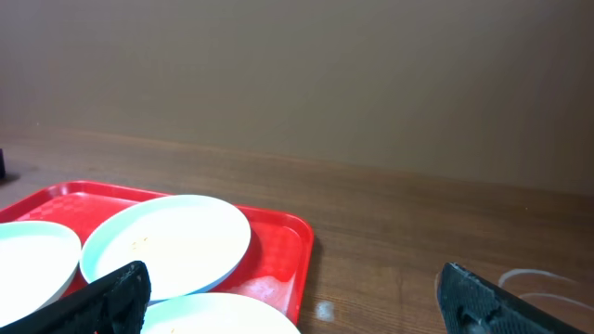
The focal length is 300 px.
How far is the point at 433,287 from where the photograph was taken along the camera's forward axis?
0.340m

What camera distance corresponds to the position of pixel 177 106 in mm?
650

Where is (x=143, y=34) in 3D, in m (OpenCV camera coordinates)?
(-0.303, -0.264, 0.600)

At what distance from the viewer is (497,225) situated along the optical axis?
0.459 metres

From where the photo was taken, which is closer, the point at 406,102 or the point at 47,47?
the point at 406,102

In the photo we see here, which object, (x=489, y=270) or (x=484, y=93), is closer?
(x=489, y=270)

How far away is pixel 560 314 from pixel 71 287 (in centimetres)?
51.0

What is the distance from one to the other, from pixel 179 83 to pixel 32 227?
37.2 cm

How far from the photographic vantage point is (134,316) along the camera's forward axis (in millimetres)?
86

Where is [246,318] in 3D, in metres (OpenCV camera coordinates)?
(-0.045, 0.142, 0.280)

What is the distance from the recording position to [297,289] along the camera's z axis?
1.023 feet

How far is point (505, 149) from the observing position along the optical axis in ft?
1.848

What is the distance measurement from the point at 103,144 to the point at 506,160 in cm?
82.3

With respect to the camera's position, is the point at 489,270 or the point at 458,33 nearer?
the point at 489,270

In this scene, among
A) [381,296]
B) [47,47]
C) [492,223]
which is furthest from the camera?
[47,47]

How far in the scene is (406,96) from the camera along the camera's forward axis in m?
0.557

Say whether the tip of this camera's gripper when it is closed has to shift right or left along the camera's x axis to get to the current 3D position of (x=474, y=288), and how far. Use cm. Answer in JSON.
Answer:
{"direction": "right", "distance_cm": 4.7}

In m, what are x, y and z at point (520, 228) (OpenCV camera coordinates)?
(0.347, 0.096, 0.458)

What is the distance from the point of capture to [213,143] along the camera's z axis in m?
0.670

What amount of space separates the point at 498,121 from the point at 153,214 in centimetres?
60.1

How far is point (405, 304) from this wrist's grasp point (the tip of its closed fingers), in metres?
0.274

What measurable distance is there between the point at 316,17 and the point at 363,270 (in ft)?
1.402

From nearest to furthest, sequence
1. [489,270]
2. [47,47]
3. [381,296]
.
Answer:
1. [381,296]
2. [489,270]
3. [47,47]

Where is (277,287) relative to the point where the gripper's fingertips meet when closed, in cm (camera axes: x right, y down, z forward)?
(-1.8, 9.6, 22.9)

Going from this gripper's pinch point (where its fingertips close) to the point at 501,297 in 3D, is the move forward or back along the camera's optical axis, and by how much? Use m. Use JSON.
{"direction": "back", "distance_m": 0.026}

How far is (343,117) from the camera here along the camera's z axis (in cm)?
59.4

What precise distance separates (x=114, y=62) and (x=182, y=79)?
15.6 cm
